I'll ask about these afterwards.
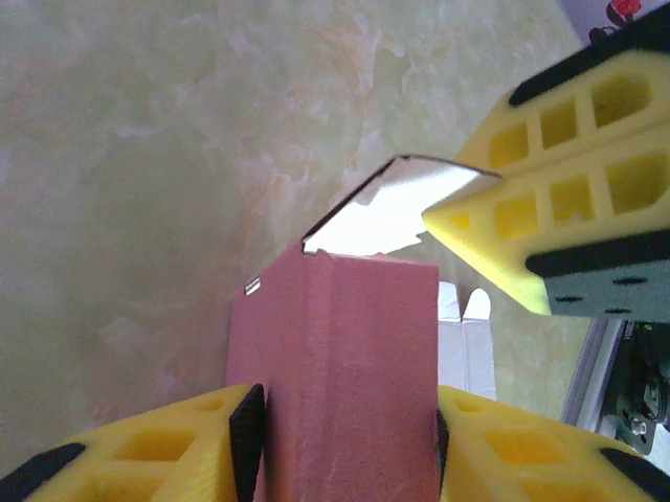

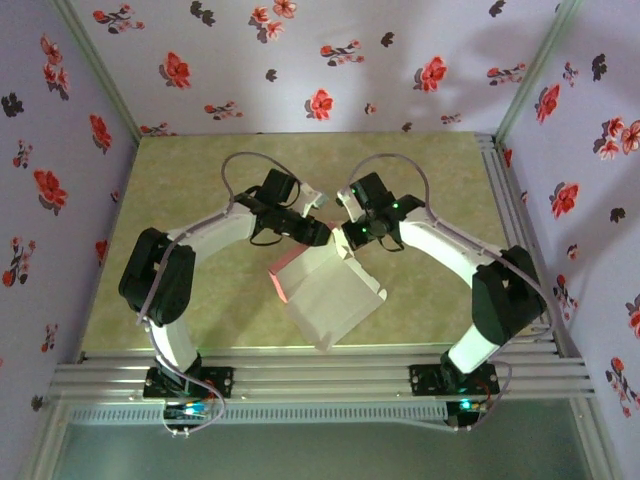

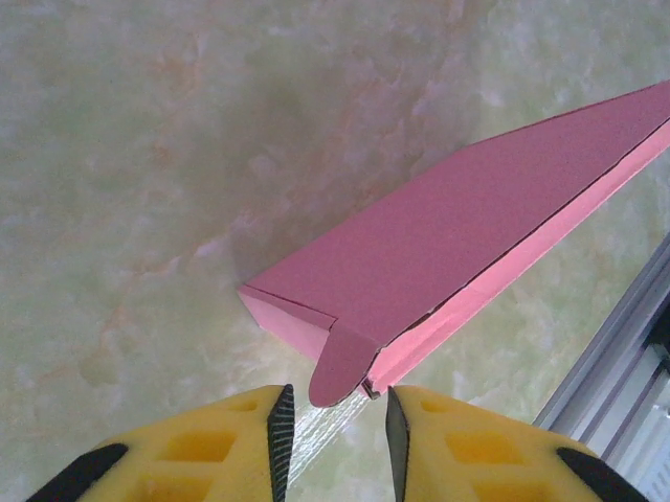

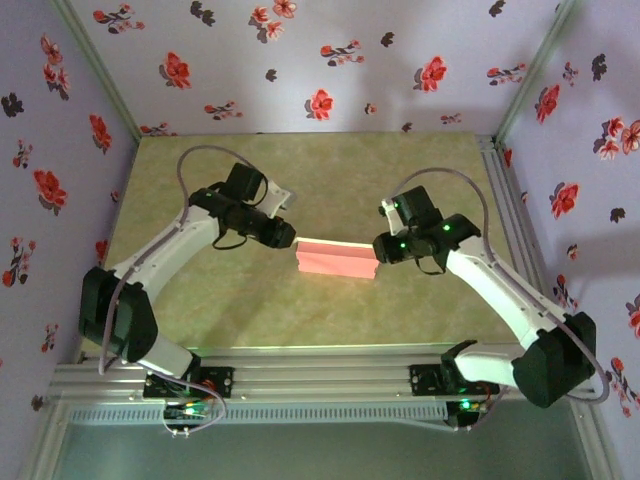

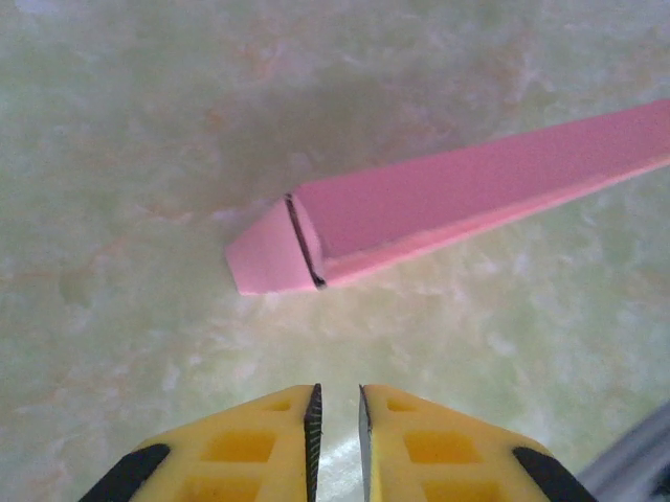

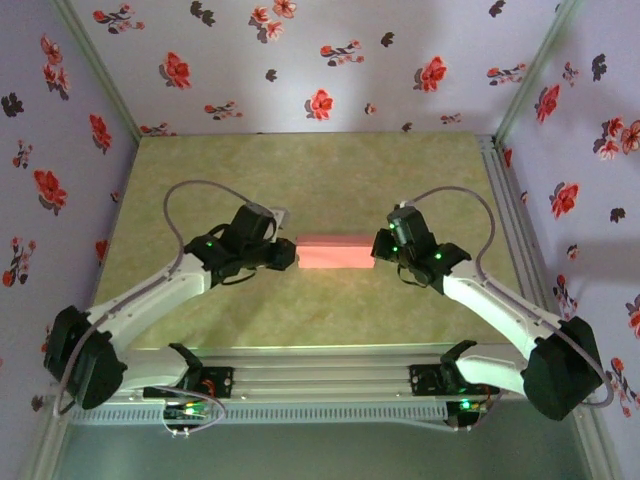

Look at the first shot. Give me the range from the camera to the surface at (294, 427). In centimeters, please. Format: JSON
{"estimate_cm": 7.0}
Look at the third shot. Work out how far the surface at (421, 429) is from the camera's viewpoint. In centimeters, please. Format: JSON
{"estimate_cm": 6.9}
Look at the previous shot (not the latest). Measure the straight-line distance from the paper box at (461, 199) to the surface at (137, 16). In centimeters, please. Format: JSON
{"estimate_cm": 22.6}
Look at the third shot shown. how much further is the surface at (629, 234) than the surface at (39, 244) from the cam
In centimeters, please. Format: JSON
{"estimate_cm": 17.5}
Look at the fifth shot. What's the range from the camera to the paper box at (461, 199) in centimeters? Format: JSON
{"estimate_cm": 12.8}
